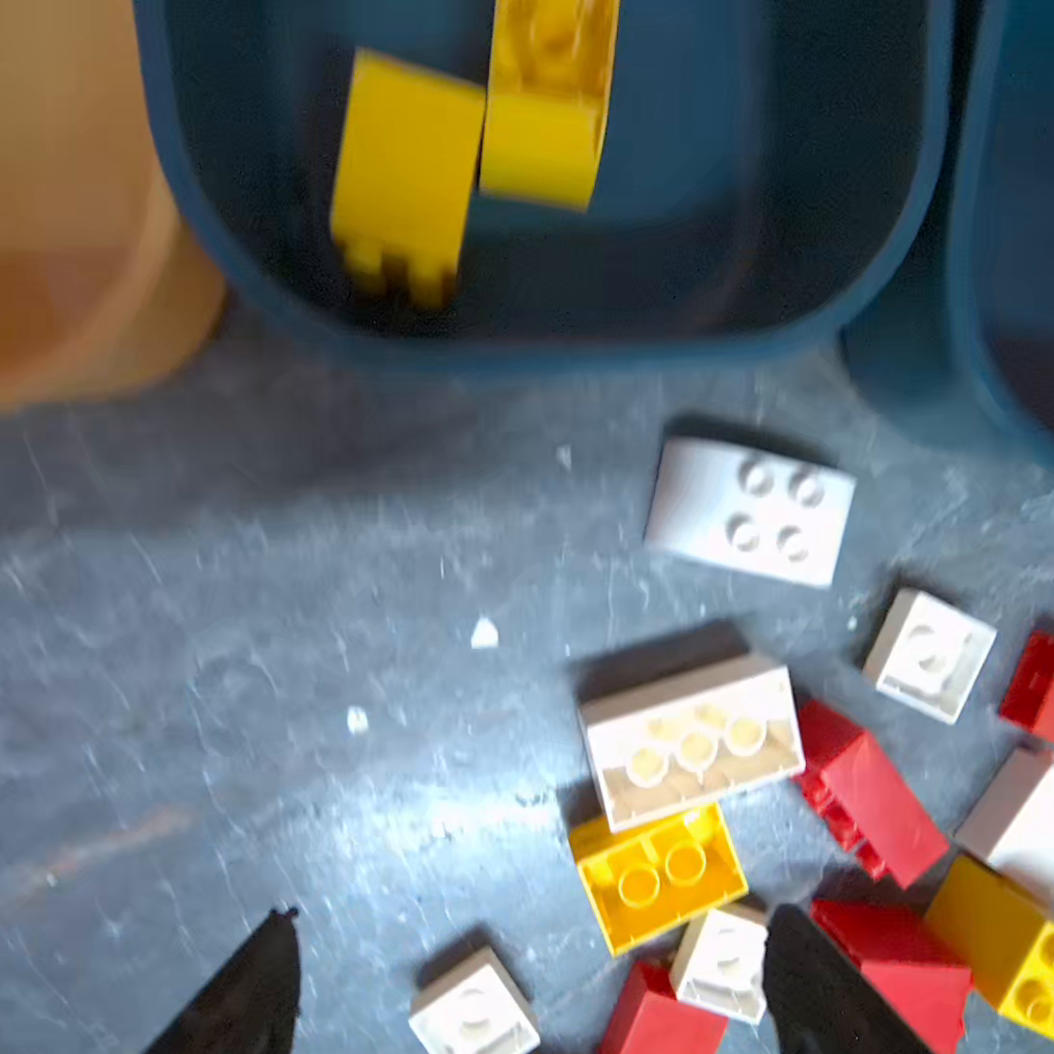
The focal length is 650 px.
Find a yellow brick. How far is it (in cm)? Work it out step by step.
Pixel: (1044, 974)
Opposite edges: (987, 1001), (1046, 916)
Span in the image = √((1046 − 987)² + (1001 − 916)²) = 103 px
True span ≈ 3.2 cm
Distance = focal length × true span ÷ span in the image = 650 × 3.2 ÷ 103 = 20.2 cm
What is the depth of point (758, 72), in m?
0.193
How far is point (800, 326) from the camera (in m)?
0.142
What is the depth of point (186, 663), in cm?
20.3
